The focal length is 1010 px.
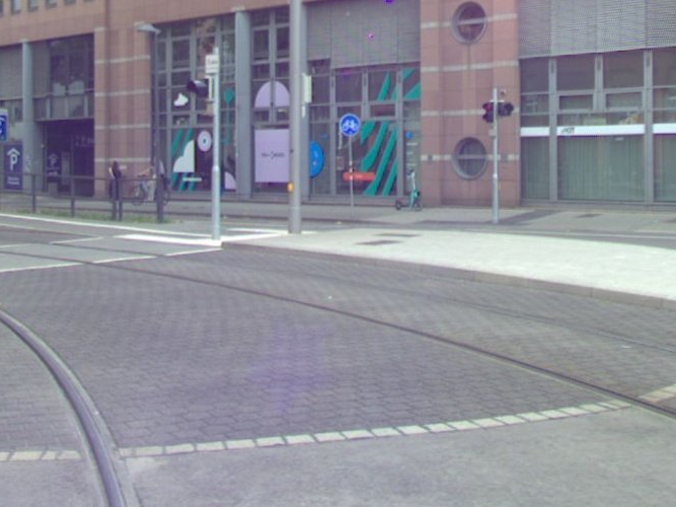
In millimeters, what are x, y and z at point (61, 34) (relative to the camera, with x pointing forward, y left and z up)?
(42935, 12082, 9211)

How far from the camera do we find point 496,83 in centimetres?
2972

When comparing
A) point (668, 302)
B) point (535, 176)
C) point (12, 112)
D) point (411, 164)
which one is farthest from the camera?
point (12, 112)

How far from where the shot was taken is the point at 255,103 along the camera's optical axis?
36368 mm

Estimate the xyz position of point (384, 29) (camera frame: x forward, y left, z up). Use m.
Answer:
(32.38, -1.52, 7.03)

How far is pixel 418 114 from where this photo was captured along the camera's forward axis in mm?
32528

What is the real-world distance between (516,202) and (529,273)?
18.1 metres

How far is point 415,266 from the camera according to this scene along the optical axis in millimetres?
13785

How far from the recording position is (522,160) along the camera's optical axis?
98.2ft

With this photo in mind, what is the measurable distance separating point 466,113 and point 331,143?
542 cm

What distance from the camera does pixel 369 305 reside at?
1058 cm

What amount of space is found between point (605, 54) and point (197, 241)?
1446 centimetres

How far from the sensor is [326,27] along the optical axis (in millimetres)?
33903

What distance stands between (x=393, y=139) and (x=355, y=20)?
4121 millimetres

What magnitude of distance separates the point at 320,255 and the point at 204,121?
28.2m

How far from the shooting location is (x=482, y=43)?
98.8 feet

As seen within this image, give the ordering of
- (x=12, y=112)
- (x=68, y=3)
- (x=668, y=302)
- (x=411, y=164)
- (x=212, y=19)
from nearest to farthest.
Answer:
1. (x=668, y=302)
2. (x=411, y=164)
3. (x=212, y=19)
4. (x=68, y=3)
5. (x=12, y=112)

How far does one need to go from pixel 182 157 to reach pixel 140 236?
19.4m

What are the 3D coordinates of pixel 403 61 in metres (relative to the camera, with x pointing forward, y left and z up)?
(32.00, -2.10, 5.97)

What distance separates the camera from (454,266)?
1319cm

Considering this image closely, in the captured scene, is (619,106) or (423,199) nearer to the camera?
(619,106)

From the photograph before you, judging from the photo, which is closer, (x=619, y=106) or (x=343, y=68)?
(x=619, y=106)

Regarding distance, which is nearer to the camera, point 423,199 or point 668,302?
point 668,302
